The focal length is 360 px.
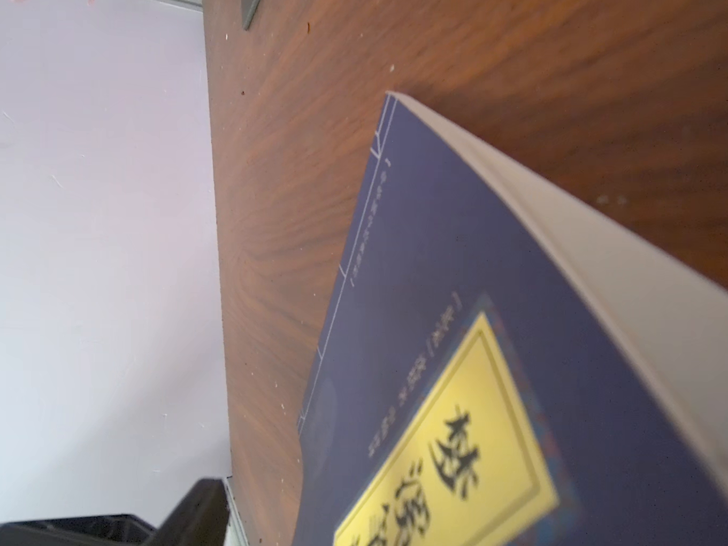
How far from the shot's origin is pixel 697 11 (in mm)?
67

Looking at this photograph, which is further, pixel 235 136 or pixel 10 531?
pixel 235 136

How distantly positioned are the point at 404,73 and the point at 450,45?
2.1 cm

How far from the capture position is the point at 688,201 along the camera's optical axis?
0.07 meters

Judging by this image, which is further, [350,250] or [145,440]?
[145,440]

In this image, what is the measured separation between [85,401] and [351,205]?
53.4 cm

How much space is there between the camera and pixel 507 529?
2.98 inches

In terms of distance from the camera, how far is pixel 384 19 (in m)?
0.14

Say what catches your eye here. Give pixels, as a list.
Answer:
- cover [496, 348]

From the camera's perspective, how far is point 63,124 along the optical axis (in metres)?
0.45

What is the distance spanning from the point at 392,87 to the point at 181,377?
0.54 m

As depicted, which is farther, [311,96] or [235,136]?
[235,136]

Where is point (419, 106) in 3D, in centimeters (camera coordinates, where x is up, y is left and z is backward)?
(5.0, -1.7, -12.0)

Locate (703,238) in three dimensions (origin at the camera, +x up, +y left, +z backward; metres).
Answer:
(0.005, -0.056, -0.068)

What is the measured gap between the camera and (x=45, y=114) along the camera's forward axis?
43.7 centimetres

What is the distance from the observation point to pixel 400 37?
0.427ft

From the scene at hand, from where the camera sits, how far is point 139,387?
50.0cm

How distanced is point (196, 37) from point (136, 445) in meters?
0.59
